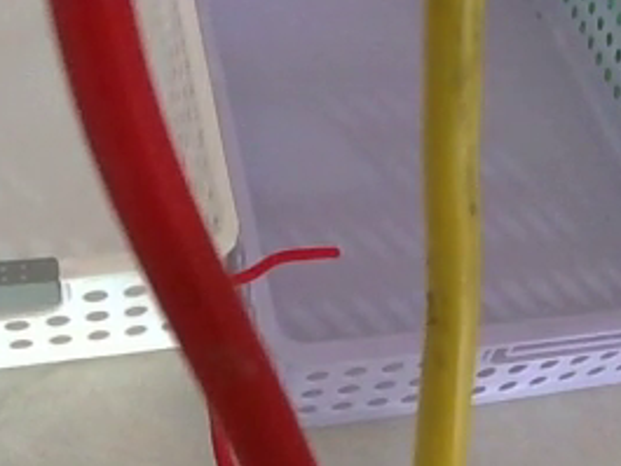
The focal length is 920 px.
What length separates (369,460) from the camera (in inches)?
15.23

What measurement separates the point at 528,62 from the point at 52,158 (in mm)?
287

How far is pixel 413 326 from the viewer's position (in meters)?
0.430

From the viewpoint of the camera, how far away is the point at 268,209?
461 mm

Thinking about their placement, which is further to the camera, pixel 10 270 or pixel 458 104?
pixel 10 270

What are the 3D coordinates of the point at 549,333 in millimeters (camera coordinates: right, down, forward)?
(90, 38, 340)

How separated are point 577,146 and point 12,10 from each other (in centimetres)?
32.3

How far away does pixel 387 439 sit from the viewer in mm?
394

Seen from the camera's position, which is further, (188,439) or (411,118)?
(411,118)

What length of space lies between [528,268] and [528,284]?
11 millimetres

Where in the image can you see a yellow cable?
[451, 144]

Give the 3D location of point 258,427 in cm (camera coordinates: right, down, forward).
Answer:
(-0.2, 0.9, 4.5)

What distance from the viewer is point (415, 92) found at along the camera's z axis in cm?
53.1

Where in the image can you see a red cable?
(151,214)

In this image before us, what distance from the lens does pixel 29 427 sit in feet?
1.243

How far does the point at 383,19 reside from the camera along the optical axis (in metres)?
0.567

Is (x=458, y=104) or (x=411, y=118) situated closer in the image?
(x=458, y=104)

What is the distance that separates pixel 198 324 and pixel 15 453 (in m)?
0.355

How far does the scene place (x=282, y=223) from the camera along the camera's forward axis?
1.498ft
